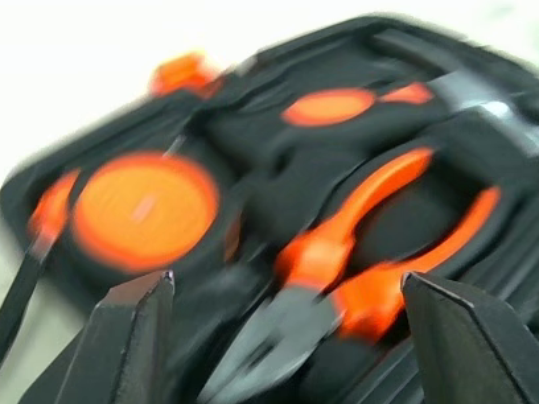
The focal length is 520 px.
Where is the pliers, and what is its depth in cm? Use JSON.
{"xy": [280, 334], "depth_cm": 15.2}
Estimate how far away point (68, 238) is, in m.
0.16
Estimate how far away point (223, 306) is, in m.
0.16
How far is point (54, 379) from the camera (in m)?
0.07
